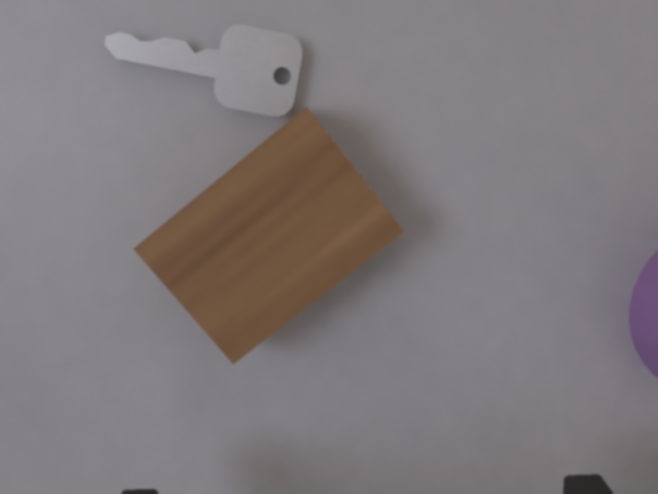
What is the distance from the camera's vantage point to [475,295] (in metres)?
0.163

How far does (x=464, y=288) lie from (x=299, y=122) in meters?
0.059

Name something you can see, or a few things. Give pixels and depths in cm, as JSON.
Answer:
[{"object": "key", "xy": [228, 65], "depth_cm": 14.9}, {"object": "block", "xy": [269, 237], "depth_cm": 14.2}]

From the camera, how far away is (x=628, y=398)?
168 millimetres

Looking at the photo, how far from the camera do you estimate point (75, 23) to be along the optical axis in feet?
0.495

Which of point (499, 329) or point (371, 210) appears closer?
point (371, 210)

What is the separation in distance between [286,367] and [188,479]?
0.040 metres

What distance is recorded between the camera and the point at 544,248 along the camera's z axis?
0.527 ft

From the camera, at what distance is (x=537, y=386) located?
0.167 metres

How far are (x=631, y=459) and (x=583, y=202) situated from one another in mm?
69

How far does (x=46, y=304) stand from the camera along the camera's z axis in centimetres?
16.3

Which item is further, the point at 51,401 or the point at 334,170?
the point at 51,401

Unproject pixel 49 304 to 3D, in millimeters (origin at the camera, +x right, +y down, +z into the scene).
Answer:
(-69, 14, 163)

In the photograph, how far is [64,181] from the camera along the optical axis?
158 millimetres

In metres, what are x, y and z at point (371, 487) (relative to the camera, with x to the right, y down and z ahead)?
(0.011, 0.063, 0.172)

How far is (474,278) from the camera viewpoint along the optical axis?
0.162 meters

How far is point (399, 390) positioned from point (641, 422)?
0.063m
